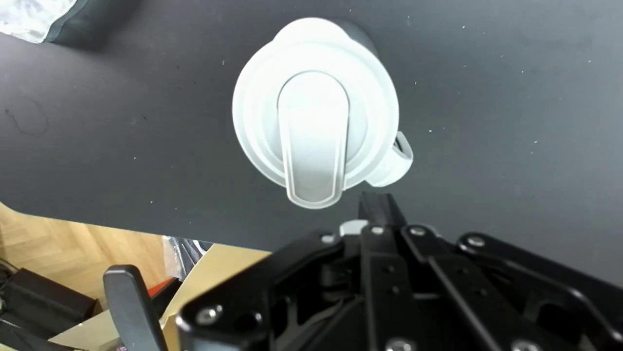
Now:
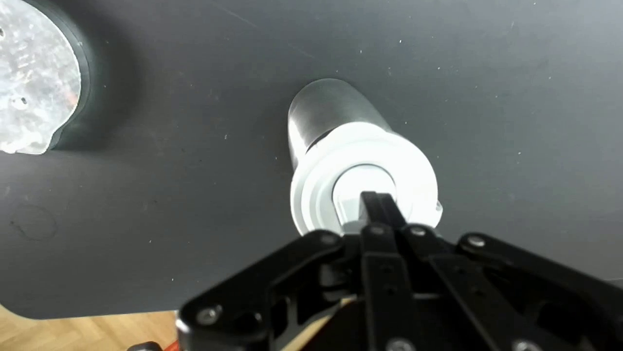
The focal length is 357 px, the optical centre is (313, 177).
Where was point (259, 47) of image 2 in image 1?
out of view
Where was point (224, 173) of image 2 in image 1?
[216, 102]
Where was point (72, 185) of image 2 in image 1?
[67, 84]
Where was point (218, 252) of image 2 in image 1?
[199, 183]
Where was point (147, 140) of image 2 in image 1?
[144, 50]
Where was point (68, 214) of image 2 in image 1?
[59, 114]
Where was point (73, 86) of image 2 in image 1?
out of view
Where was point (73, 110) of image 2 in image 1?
[74, 2]
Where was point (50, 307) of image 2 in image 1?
[34, 203]
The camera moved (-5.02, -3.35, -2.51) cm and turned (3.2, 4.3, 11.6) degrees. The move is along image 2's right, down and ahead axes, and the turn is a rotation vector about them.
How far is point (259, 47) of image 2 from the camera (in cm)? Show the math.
Match in image 1: out of view, so can't triangulate
Estimated depth ≈ 39.7 cm
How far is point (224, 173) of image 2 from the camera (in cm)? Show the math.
Match in image 1: (216, 102)
Lens distortion: small
With the camera's turn undone = (216, 102) rotated by (-3.2, -4.3, -11.6) degrees = (176, 145)
Parallax in x = 176 − 224 = -48 px
Pixels from centre = 176 − 313 = -137 px
Depth = (focal length × move right − pixels from centre × move ahead) / parallax = (357 × (-5.02) − (-137) × (-2.51)) / (-48) = (-1792.14 − 343.87) / (-48) = -2136.01 / (-48) = 44.5 cm
